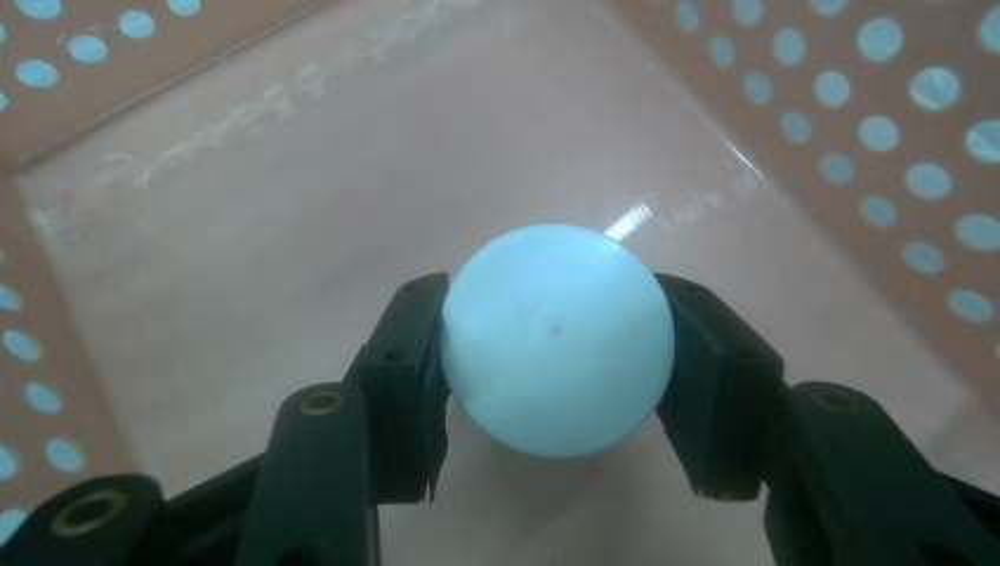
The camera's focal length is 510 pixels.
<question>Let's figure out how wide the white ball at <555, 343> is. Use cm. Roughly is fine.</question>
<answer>Somewhere near 3 centimetres.</answer>
